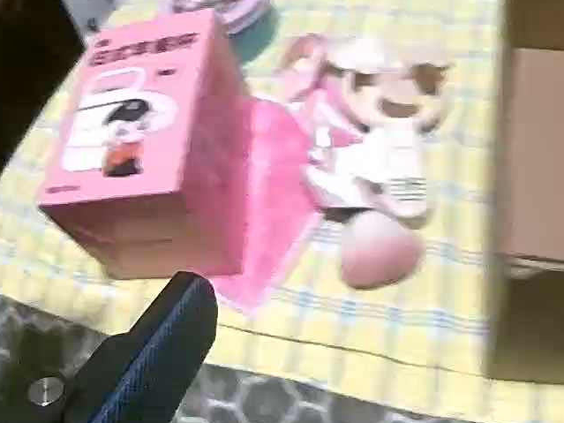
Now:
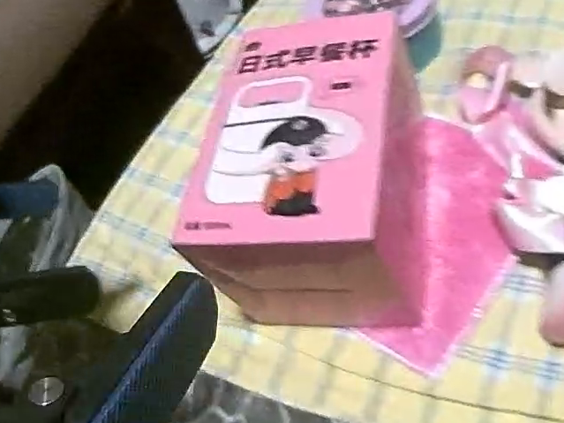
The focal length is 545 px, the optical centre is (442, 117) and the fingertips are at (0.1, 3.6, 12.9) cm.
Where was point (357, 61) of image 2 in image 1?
[180, 52]
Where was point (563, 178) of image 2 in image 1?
[362, 145]
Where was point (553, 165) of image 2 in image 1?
[356, 134]
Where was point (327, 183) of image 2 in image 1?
[148, 151]
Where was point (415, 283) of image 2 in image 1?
[235, 237]
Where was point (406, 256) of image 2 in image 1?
[222, 214]
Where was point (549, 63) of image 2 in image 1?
[354, 46]
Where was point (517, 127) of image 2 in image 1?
[328, 103]
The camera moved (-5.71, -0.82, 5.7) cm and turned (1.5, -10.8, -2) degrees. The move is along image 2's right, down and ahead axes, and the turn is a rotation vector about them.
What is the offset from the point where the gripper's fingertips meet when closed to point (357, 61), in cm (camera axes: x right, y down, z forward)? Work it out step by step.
Same point in image 1: (180, 52)
Lens distortion: too large to triangulate
Estimated depth ≈ 28.0 cm
Right of the camera = (x - centre x) * depth / focal length = (357 - 442) * 28.0 / 545 = -4.4 cm
Down from the camera = (y - centre y) * depth / focal length = (61 - 117) * 28.0 / 545 = -2.9 cm
From the fingertips = (right, down, depth) - fingertips = (-4.4, -2.9, 28.0) - (0.1, 3.6, 12.9) = (-4.5, -6.5, 15.1) cm
Is that point where the fingertips would close? no
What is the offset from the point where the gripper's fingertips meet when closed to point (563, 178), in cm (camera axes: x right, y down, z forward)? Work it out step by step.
Same point in image 1: (362, 145)
Lens distortion: small
Without the rotation = (362, 145) rotated by (-1.5, 10.8, 2) degrees = (464, 158)
Disparity in x = 464 - 563 = -99 px
Pixels from centre = 464 - 442 = 22 px
Depth = (focal length * move right - pixels from centre * move ahead) / disparity = (545 * (-5.71) - 22 * 5.7) / (-99) = (-3111.95 - 125.4) / (-99) = -3237.35 / (-99) = 32.7 cm
Right of the camera ≈ 7.4 cm
Down from the camera ≈ 3.8 cm
From the fingertips = (right, down, depth) - fingertips = (7.4, 3.8, 32.7) - (0.1, 3.6, 12.9) = (7.3, 0.2, 19.8) cm
Is that point where the fingertips would close? no
